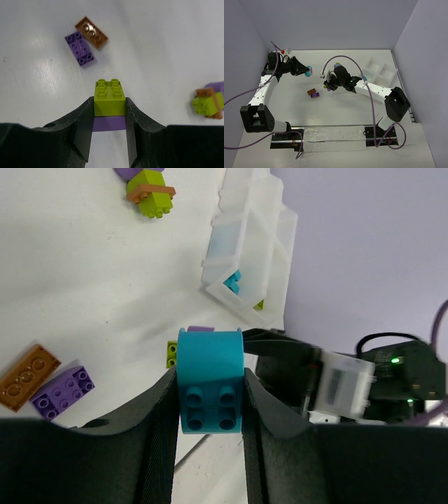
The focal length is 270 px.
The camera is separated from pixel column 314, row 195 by 73.3 cm.
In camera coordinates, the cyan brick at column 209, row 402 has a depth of 12.7 cm.
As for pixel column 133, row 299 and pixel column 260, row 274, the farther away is pixel column 260, row 274.
